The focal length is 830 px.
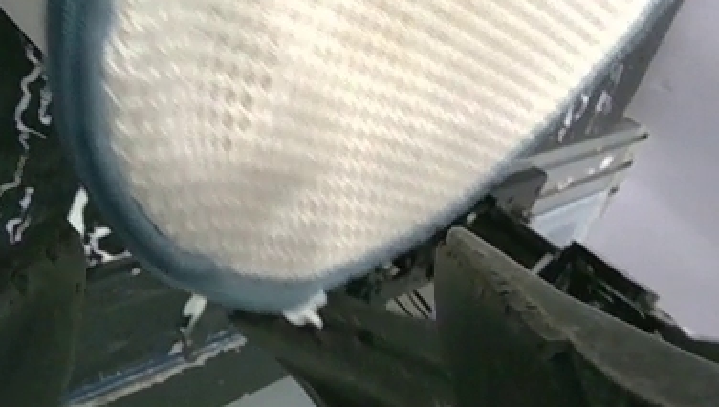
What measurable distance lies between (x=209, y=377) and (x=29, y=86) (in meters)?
0.223

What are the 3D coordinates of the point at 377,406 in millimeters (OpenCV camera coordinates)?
(3, 45, 188)

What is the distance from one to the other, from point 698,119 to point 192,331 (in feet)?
1.664

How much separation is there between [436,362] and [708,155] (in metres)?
0.614

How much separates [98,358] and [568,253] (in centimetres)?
28.0

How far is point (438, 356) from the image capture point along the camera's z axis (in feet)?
0.582

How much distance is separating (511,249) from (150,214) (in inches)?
16.34

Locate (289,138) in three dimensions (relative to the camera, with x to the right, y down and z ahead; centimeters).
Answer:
(-1.2, -1.1, 13.9)

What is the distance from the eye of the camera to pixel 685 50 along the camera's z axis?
2.345 feet

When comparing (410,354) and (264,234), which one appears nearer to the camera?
(264,234)

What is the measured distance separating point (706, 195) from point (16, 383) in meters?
0.707

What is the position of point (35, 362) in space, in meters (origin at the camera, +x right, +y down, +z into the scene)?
(-0.046, 0.023, 0.115)

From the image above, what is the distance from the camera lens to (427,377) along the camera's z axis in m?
0.176

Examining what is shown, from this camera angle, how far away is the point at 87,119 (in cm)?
10.7

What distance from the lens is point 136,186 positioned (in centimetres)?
11.9

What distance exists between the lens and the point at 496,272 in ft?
0.388

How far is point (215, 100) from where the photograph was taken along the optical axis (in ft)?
0.399

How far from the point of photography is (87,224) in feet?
0.959

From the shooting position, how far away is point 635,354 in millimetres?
92
